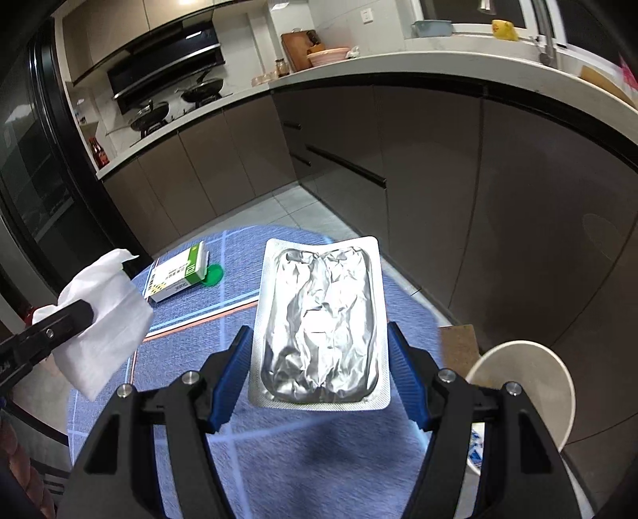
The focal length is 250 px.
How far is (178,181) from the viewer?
1.327m

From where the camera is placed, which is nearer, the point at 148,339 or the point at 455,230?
the point at 148,339

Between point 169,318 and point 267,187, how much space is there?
150.1cm

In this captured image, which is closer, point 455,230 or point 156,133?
point 455,230

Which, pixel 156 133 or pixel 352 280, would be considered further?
pixel 156 133

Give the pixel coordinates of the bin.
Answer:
(526, 379)

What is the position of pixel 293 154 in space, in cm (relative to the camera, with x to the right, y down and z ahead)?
(-17.9, -72.6, 149.8)

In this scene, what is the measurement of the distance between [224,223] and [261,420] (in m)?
1.604

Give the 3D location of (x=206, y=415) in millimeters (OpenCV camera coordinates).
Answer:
(-36, 47, 60)

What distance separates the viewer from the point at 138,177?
3.856ft

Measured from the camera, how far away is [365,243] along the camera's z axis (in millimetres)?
144

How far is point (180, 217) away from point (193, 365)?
1.556 metres

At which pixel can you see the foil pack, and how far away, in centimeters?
(321, 323), 11.6 centimeters

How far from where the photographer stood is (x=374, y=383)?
0.326 ft

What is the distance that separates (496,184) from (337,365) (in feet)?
1.552

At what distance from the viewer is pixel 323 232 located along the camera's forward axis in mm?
1287

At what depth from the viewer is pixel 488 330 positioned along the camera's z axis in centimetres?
57.0

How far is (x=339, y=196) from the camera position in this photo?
116.3cm

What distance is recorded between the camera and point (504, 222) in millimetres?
393
